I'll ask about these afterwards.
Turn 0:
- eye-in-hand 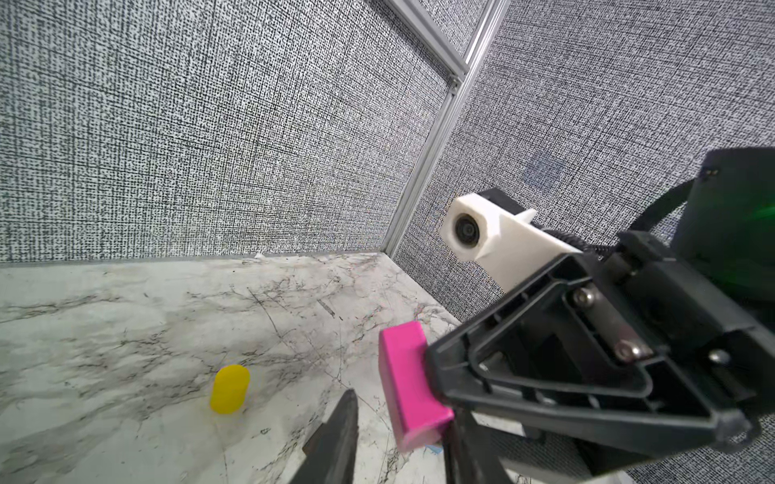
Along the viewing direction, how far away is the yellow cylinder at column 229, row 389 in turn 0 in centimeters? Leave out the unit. 25.3
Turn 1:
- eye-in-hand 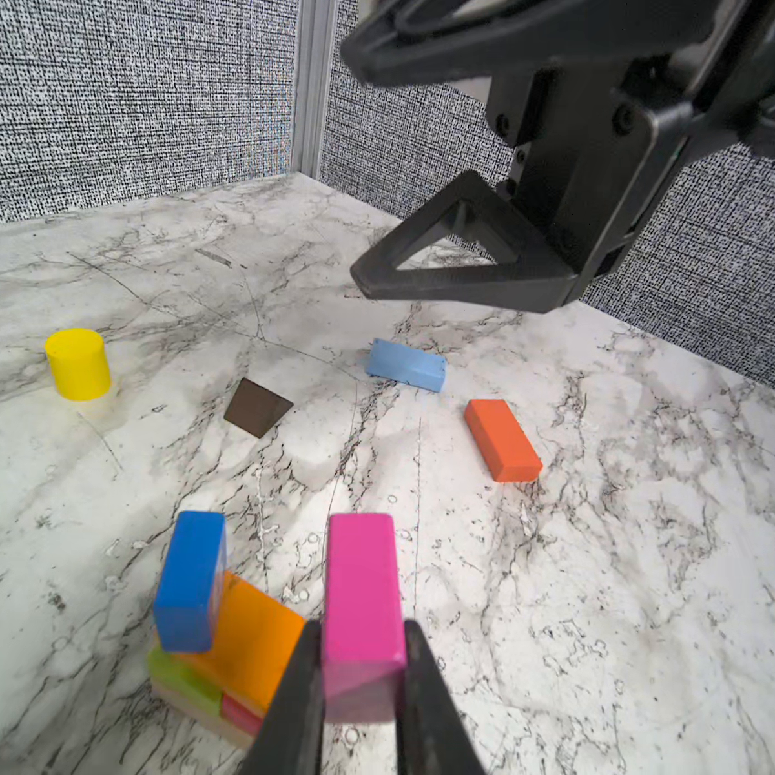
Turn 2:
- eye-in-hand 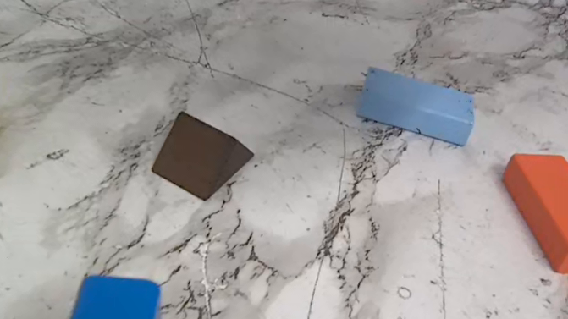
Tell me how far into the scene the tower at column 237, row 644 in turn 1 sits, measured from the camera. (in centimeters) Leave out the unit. 14.4
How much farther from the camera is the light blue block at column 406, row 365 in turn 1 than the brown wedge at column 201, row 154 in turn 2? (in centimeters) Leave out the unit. 9.0
